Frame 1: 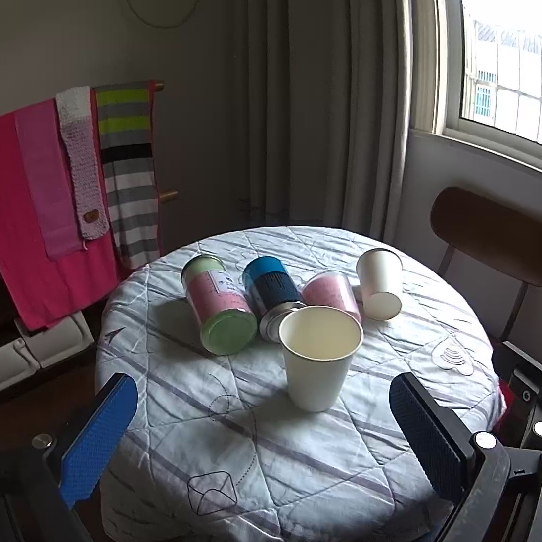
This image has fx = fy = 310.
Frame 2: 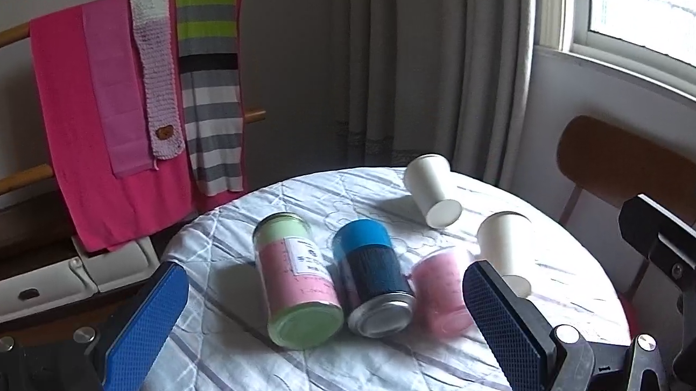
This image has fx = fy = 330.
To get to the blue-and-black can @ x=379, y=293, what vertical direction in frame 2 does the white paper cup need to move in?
Down.

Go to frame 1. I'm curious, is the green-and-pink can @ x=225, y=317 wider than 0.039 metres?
Yes.

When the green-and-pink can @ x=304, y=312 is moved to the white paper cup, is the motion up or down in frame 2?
Up.

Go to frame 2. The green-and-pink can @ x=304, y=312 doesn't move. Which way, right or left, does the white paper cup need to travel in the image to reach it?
Left.

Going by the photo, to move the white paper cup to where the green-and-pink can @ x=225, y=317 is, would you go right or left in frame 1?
Left.

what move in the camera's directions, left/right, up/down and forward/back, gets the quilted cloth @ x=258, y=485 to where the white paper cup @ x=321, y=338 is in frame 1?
Right: 0.062 metres, up: 0.117 metres, forward: 0.078 metres.

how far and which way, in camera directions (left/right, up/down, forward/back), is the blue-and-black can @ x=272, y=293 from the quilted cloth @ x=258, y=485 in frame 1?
Right: 0.015 metres, up: 0.160 metres, forward: 0.139 metres.

